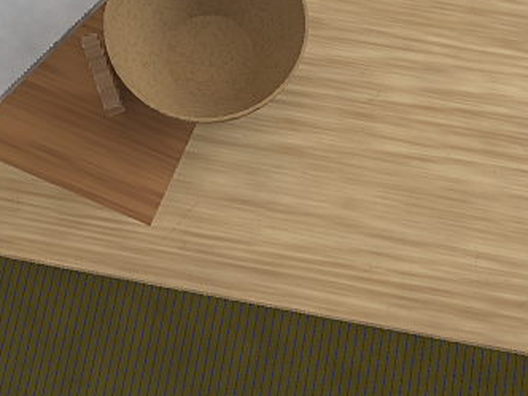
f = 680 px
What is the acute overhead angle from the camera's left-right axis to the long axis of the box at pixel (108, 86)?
69 deg
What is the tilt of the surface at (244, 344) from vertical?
90 deg
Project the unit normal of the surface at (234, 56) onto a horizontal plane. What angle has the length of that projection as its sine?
0 deg
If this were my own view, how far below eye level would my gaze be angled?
81 deg
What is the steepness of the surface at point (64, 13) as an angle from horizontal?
0 deg
